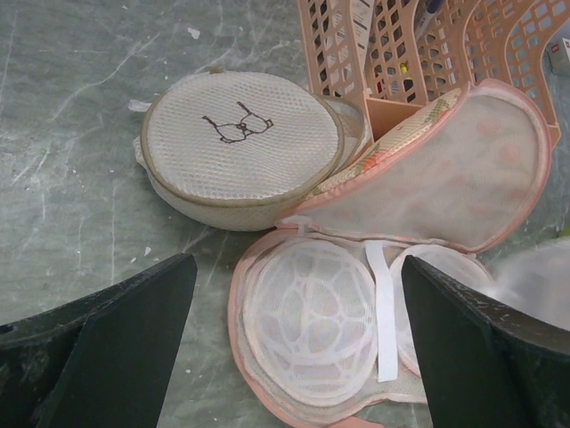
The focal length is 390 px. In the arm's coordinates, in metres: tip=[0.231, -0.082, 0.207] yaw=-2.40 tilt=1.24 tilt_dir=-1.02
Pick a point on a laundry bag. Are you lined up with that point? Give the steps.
Laundry bag: pixel (244, 142)
Where the gripper would land, going straight down: (187, 301)
Error right in the picture ≈ 0.018 m
Error up in the picture ≈ 0.120 m
Picture right, in the arm's axes = (cos(yaw), sin(yaw)) = (cos(-2.40), sin(-2.40)) = (-0.737, -0.675)
Picture up, in the arm's axes = (-sin(yaw), cos(yaw)) = (0.675, -0.737)
Move = error right · picture right + error up · picture up = 0.018 · (-0.737, -0.675) + 0.120 · (0.675, -0.737) = (0.068, -0.101) m
New position = tip + move = (0.231, -0.082) + (0.068, -0.101) = (0.299, -0.183) m
Distance to move = √(0.068² + (-0.101)²) = 0.122 m
Lined up (within 0.02 m)? 0.122 ≥ 0.02, so no
